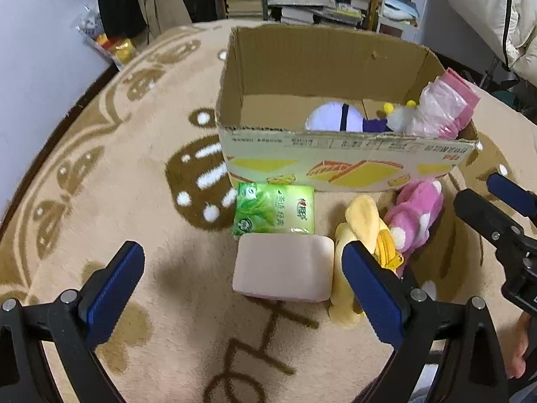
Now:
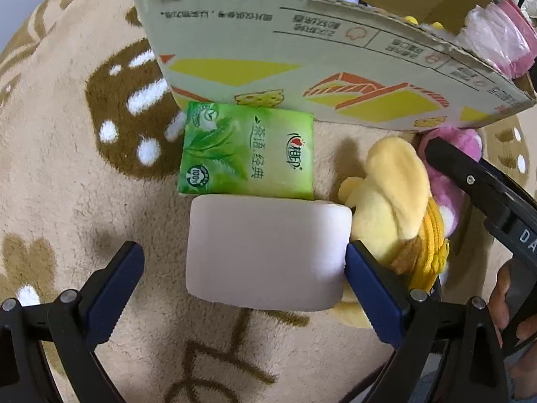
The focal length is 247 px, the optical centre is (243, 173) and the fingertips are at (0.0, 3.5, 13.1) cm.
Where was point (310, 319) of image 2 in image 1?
[319, 324]
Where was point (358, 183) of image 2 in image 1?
[342, 226]
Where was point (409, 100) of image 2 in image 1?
[374, 170]
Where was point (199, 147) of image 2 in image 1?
[245, 208]
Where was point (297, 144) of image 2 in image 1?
[303, 205]
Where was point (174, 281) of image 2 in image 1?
[225, 295]
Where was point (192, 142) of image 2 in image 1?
[241, 205]
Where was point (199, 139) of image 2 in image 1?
[245, 204]
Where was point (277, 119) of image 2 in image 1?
[291, 191]
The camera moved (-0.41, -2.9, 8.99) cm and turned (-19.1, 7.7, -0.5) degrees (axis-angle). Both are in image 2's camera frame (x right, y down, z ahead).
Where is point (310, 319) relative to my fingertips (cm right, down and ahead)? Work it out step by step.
Match in image 1: (319, 324)
Lens distortion: too large to triangulate
Depth: about 13.7 cm
Right of the camera: about 4.4 cm
Down from the camera: about 9.6 cm
From the fingertips = (right, down, depth) - fingertips = (4.4, 9.6, 13.7) - (0.0, 3.5, 13.1) = (4.4, 6.1, 0.6) cm
Is that point where the fingertips would close? no
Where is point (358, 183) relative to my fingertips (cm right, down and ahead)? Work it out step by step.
Match in image 1: (342, 226)
Lens distortion: small
Corrected for the turn = (342, 226) rotated by (19.1, -7.7, 0.5) degrees = (304, 143)
Parallax in x = 304 - 358 = -54 px
Pixels from centre = 304 - 243 = 61 px
Depth = (focal length * move right - pixels from centre * move ahead) / parallax = (247 * (-0.41) - 61 * 8.99) / (-54) = (-101.27 - 548.39) / (-54) = -649.66 / (-54) = 12.0 cm
Right of the camera: about 6.1 cm
Down from the camera: about 0.5 cm
From the fingertips = (right, down, depth) - fingertips = (6.1, 0.5, 12.0) - (0.0, 3.5, 13.1) = (6.1, -3.0, -1.1) cm
Is that point where the fingertips would close? no
